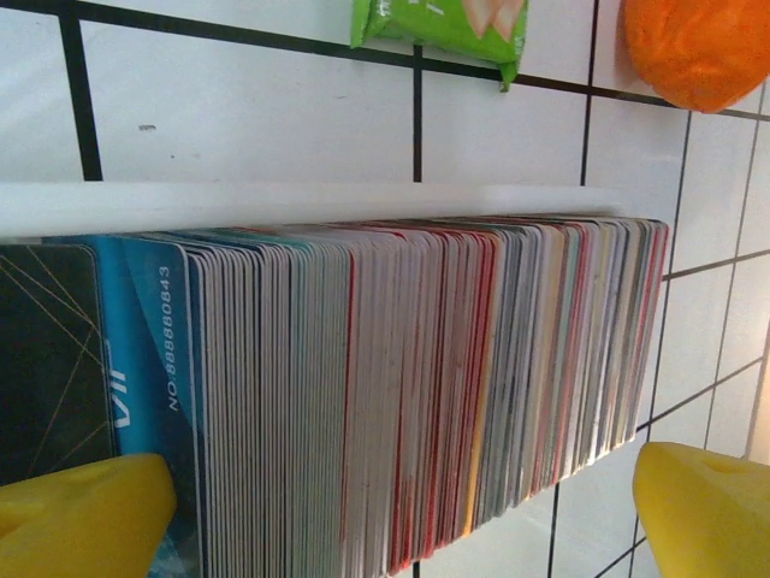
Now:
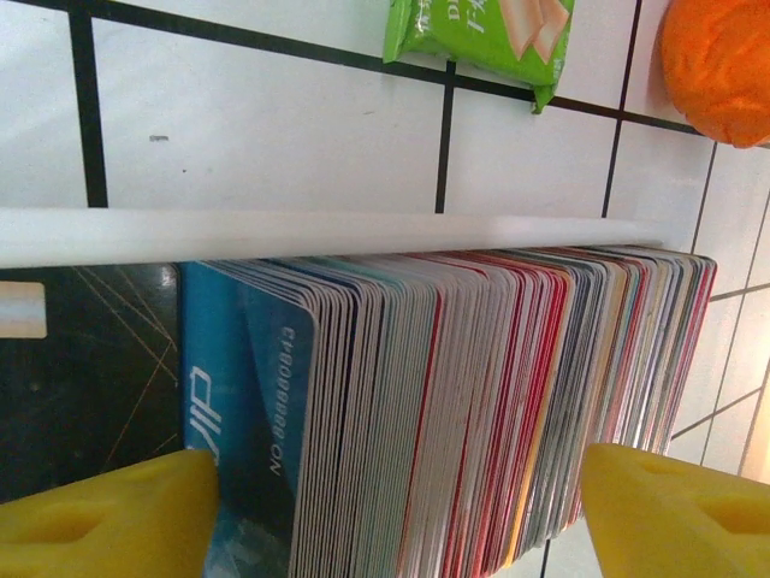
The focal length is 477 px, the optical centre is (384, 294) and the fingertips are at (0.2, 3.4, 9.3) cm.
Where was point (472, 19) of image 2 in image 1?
[431, 3]
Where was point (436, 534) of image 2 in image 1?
[380, 499]
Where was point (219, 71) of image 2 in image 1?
[197, 63]
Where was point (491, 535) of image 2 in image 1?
[443, 503]
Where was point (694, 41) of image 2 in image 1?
[651, 14]
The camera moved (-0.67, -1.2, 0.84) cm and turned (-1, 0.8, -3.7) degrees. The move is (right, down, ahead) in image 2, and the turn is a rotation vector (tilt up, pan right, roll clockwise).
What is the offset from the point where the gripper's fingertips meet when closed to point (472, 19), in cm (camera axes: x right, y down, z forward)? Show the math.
Same point in image 1: (431, 3)
Lens distortion: small
Corrected for the turn = (431, 3) rotated by (1, -0.8, 3.7) degrees = (444, -5)
Disparity in x = 444 - 472 = -28 px
Pixels from centre = 444 - 384 = 60 px
Depth = (focal length · move right - pixels from centre · move ahead) / disparity = (477 · (-0.67) - 60 · 0.84) / (-28) = (-319.59 - 50.4) / (-28) = -369.99 / (-28) = 13.2 cm
Right of the camera = (x - centre x) · depth / focal length = (472 - 384) · 13.2 / 477 = 2.4 cm
Down from the camera = (y - centre y) · depth / focal length = (19 - 294) · 13.2 / 477 = -7.6 cm
From the fingertips = (right, down, depth) - fingertips = (2.4, -7.6, 13.2) - (0.2, 3.4, 9.3) = (2.2, -11.0, 3.9) cm
Is that point where the fingertips would close? no
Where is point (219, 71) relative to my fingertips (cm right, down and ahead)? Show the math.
Same point in image 1: (197, 63)
Lens distortion: small
Corrected for the turn = (197, 63) rotated by (1, -0.8, 3.7) degrees = (203, 39)
Disparity in y = 39 - 71 = -32 px
Pixels from centre = 39 - 294 = -255 px
Depth = (focal length · move down - pixels from centre · move ahead) / disparity = (477 · (-1.2) - (-255) · 0.84) / (-32) = (-572.4 - (-214.2)) / (-32) = -358.2 / (-32) = 11.2 cm
Right of the camera = (x - centre x) · depth / focal length = (219 - 384) · 11.2 / 477 = -3.9 cm
Down from the camera = (y - centre y) · depth / focal length = (71 - 294) · 11.2 / 477 = -5.2 cm
From the fingertips = (right, down, depth) - fingertips = (-3.9, -5.2, 11.2) - (0.2, 3.4, 9.3) = (-4.1, -8.6, 1.9) cm
Is that point where the fingertips would close? no
